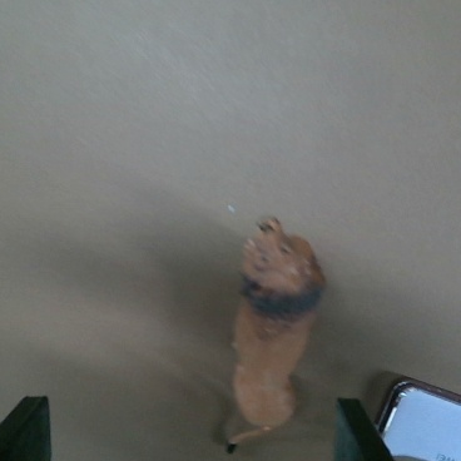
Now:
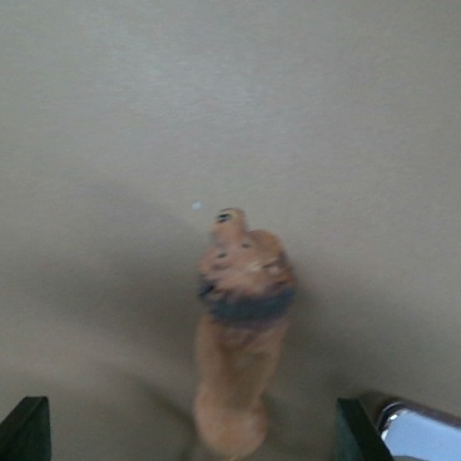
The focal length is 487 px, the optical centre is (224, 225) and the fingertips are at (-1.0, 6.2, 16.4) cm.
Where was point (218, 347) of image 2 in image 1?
[257, 335]
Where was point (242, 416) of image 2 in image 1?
[276, 392]
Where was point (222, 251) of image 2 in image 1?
[263, 255]
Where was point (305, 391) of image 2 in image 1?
[324, 370]
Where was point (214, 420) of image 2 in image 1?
[252, 396]
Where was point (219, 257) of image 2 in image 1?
[261, 260]
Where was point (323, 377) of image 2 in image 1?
[342, 358]
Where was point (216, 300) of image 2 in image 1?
[257, 296]
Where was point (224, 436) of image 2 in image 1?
[260, 409]
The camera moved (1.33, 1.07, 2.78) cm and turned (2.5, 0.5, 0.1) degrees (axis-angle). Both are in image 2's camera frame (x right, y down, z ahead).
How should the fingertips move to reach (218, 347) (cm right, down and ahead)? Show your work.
Match in image 1: (257, 335)
Lens distortion: small
Corrected for the turn = (257, 335) rotated by (-2.5, -0.5, -0.1) degrees = (253, 357)
Parallax in x = 253 - 218 = 35 px
Pixels from centre = 253 - 224 = 29 px
Depth = (focal length · move right - pixels from centre · move ahead) / parallax = (487 · 1.33 - 29 · 2.78) / 35 = (647.71 - 80.62) / 35 = 567.09 / 35 = 16.2 cm
Right of the camera = (x - centre x) · depth / focal length = (218 - 224) · 16.2 / 487 = -0.2 cm
Down from the camera = (y - centre y) · depth / focal length = (347 - 225) · 16.2 / 487 = 4.1 cm
Offset = (right, down, depth) - fingertips = (-0.2, 4.1, 16.2) - (-1.0, 6.2, 16.4) = (0.8, -2.1, -0.2) cm
Between the fingers? no
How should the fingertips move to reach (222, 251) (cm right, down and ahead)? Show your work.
Match in image 1: (263, 255)
Lens distortion: small
Corrected for the turn = (263, 255) rotated by (-2.5, -0.5, -0.1) degrees = (259, 276)
Parallax in x = 259 - 222 = 37 px
Pixels from centre = 259 - 224 = 35 px
Depth = (focal length · move right - pixels from centre · move ahead) / parallax = (487 · 1.33 - 35 · 2.78) / 37 = (647.71 - 97.3) / 37 = 550.41 / 37 = 14.9 cm
Right of the camera = (x - centre x) · depth / focal length = (222 - 224) · 14.9 / 487 = -0.1 cm
Down from the camera = (y - centre y) · depth / focal length = (251 - 225) · 14.9 / 487 = 0.8 cm
Offset = (right, down, depth) - fingertips = (-0.1, 0.8, 14.9) - (-1.0, 6.2, 16.4) = (0.9, -5.4, -1.5) cm
Between the fingers? no
